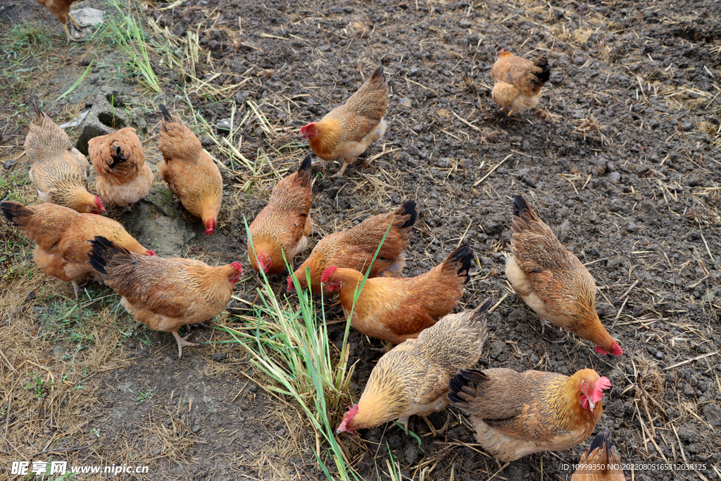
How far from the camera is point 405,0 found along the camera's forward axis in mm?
7000

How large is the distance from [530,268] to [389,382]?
176 cm

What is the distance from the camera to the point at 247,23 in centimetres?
653

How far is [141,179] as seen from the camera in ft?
14.4

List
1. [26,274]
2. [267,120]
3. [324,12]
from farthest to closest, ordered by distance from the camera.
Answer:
[324,12]
[267,120]
[26,274]

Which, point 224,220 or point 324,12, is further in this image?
point 324,12

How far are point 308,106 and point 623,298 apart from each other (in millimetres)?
4276

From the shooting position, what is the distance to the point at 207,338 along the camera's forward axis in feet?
12.8

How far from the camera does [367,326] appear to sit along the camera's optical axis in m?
3.59

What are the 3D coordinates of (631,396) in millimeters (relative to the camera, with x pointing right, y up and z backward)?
(2291, -1319, -3592)

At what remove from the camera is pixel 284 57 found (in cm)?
617

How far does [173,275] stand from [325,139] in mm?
2201

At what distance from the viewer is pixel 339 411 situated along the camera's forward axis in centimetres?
332

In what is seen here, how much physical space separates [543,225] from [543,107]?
2.44 meters

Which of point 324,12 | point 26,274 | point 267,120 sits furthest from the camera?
point 324,12

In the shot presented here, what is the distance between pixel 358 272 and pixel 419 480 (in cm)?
164

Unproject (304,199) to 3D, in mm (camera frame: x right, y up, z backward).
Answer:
(-578, 422, -4395)

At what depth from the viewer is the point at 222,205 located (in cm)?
490

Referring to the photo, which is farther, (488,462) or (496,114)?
(496,114)

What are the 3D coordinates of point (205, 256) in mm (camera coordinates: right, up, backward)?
(-1629, -170, -4465)

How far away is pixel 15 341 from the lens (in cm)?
372

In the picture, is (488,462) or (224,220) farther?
(224,220)

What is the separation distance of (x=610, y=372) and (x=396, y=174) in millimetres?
2960
